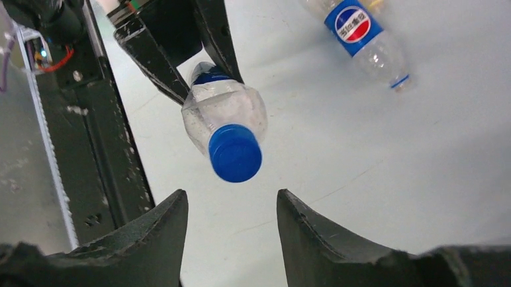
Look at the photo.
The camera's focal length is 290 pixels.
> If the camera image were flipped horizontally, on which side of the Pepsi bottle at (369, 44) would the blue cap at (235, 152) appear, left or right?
right
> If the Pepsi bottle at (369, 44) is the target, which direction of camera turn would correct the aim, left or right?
right
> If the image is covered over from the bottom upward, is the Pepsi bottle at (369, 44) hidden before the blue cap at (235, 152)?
no
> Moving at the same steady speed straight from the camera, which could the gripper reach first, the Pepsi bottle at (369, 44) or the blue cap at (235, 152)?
the blue cap
